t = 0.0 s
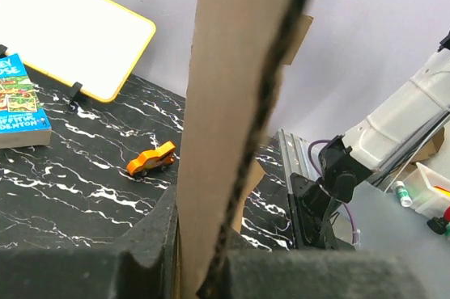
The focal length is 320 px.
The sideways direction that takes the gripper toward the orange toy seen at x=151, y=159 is left.
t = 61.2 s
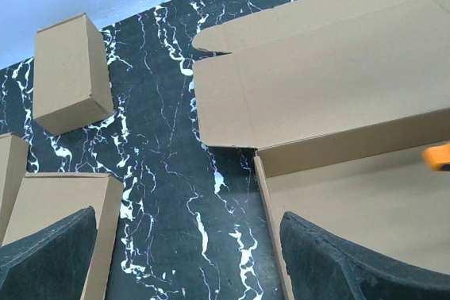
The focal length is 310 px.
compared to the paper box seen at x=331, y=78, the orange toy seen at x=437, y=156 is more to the right in this shot.
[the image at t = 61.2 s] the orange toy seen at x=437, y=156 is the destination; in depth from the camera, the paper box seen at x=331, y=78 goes closer
